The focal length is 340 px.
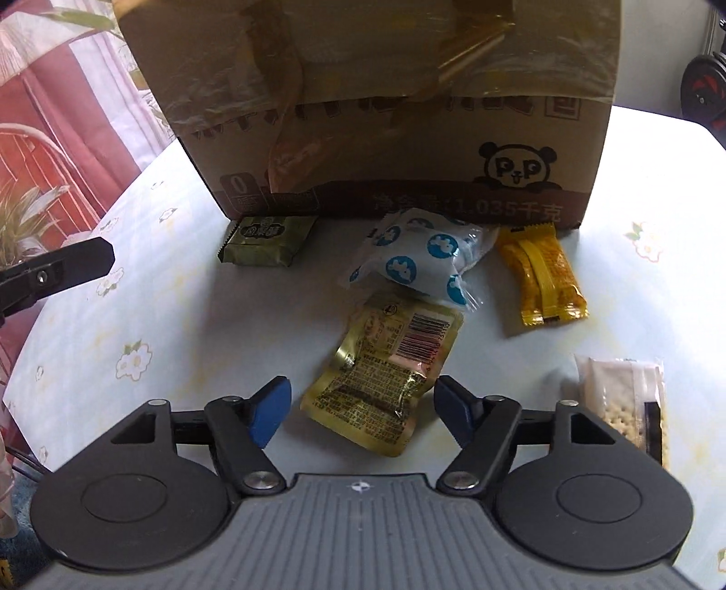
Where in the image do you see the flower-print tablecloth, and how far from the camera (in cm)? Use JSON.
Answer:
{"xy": [135, 317], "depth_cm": 25.1}

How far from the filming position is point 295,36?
134 mm

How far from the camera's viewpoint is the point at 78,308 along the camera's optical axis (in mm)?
289

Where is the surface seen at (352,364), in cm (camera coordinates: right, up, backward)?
(-0.5, -3.3, -17.3)

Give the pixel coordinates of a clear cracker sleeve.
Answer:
(626, 404)

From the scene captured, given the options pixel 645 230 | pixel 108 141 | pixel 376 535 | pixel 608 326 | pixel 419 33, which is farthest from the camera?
pixel 108 141

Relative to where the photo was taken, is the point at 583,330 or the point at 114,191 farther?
the point at 114,191

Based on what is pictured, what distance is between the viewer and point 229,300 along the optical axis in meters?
0.234

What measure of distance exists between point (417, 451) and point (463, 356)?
0.055m

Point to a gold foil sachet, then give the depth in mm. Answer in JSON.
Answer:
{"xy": [385, 376], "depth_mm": 165}

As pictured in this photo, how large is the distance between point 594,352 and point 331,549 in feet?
0.567

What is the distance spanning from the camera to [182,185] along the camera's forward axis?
0.372 metres

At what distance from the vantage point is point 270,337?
0.206m

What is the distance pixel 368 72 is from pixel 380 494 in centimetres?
17.8

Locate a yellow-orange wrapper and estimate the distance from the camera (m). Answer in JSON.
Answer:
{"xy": [544, 276], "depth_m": 0.171}

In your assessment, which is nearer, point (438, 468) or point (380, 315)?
point (438, 468)

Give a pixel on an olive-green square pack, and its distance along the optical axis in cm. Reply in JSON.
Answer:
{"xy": [267, 240], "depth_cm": 23.4}

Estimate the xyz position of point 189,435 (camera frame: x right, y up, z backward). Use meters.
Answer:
(-0.048, -0.037, -0.081)

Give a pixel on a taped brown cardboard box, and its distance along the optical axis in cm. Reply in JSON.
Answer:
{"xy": [385, 113], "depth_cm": 16.5}

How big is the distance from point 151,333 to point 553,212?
0.310 m

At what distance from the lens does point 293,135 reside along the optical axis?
19.0 centimetres

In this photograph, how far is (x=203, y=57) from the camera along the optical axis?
0.150 metres

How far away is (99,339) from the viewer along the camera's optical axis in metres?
0.249
